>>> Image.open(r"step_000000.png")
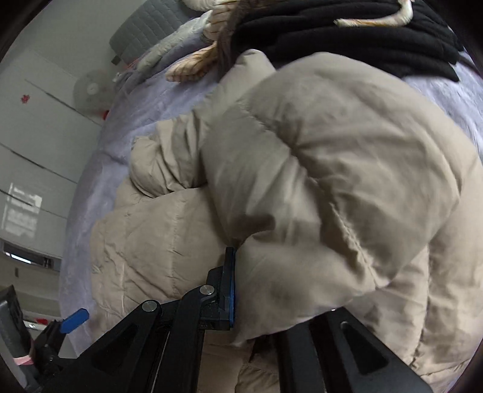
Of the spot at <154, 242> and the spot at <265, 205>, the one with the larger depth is the spot at <154, 242>.
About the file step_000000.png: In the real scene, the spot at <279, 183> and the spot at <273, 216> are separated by 1.8cm, point to point.
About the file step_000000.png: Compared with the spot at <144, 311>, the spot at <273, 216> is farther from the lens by 2.5cm.
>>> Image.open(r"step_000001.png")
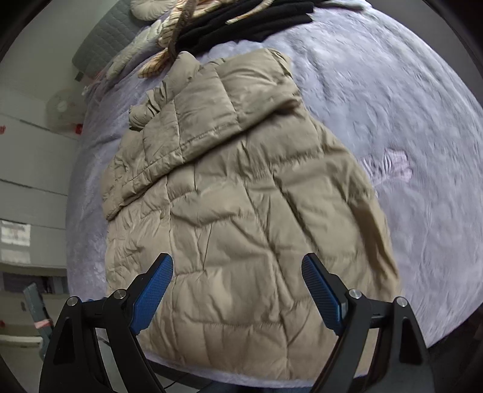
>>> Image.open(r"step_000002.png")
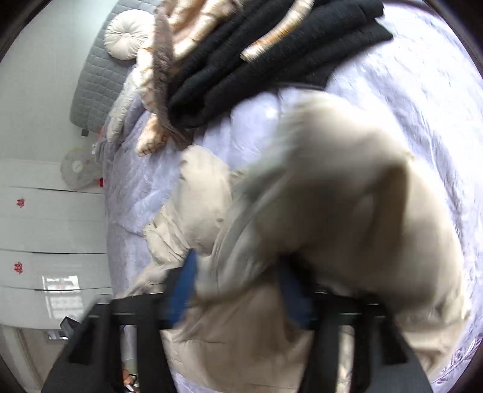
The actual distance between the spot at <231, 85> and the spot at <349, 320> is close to 27.2cm.
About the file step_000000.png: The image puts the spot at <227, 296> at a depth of 7.6cm.
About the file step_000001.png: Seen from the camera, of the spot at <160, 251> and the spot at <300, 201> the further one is the spot at <160, 251>.
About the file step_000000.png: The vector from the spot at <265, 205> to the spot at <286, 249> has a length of 2.6cm.
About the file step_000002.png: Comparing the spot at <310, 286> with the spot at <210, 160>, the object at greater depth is the spot at <210, 160>.
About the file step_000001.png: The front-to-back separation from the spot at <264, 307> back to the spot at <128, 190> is 17.2cm.
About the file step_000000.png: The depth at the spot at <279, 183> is 9.2cm.
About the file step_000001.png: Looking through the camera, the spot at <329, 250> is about 15.3cm away.
